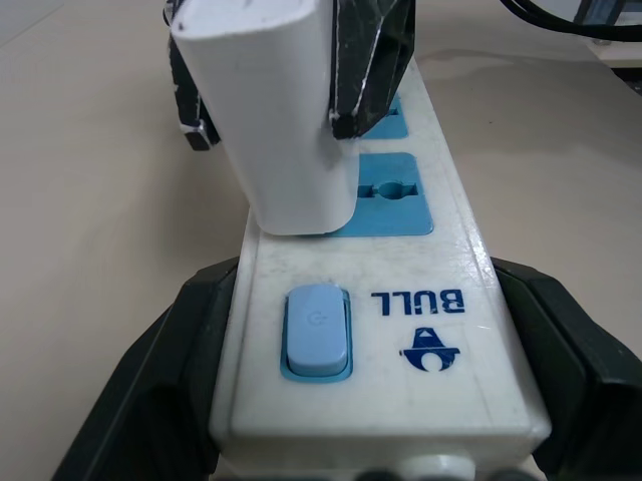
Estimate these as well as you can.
Along the viewing direction, how far away is the switch located at [315, 332]?
Options: 143 mm | 283 mm | 72 mm
-> 72 mm
Tell me how far it is between the white charger located at [271, 120] and the switch located at [315, 332].
Options: 38 mm | 18 mm
-> 38 mm
depth from camera for the white charger located at [271, 120]
Options: 31 mm | 134 mm | 64 mm | 282 mm
-> 64 mm
